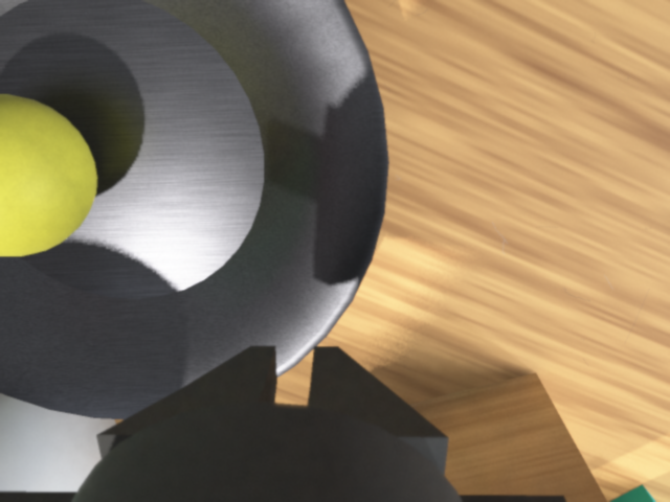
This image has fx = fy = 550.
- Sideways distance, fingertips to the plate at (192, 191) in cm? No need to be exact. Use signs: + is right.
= -3
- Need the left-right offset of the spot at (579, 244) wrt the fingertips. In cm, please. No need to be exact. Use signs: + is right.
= 9
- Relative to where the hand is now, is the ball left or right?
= left
